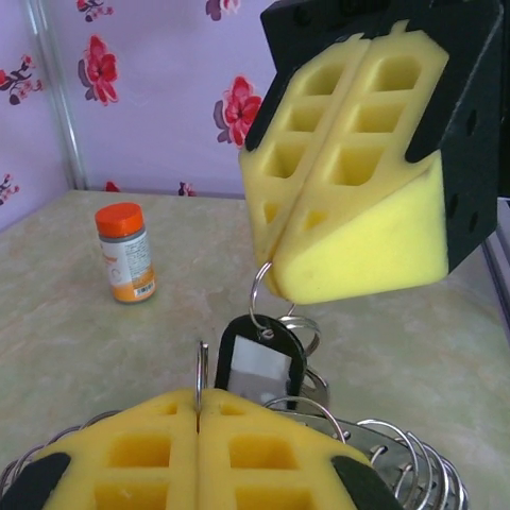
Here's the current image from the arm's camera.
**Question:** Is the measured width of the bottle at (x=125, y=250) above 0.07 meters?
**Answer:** nope

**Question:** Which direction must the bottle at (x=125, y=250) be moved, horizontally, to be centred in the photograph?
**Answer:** right

